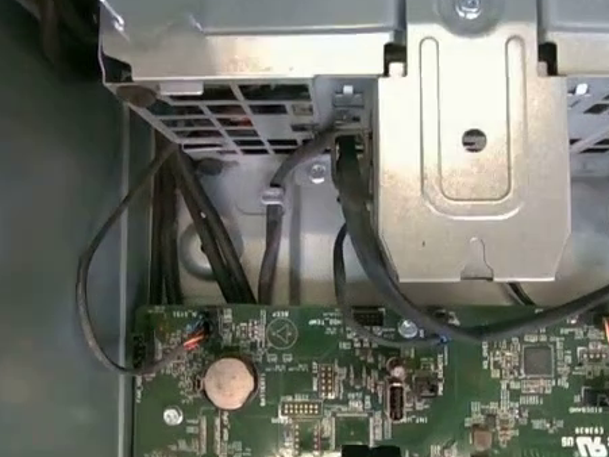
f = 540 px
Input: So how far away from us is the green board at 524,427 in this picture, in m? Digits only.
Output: 0.203
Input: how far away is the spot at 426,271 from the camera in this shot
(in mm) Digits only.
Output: 132
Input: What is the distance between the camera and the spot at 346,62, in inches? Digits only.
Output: 5.5
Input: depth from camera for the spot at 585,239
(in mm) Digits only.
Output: 222
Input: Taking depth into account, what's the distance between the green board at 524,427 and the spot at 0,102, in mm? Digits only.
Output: 208
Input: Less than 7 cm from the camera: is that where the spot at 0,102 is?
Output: No.
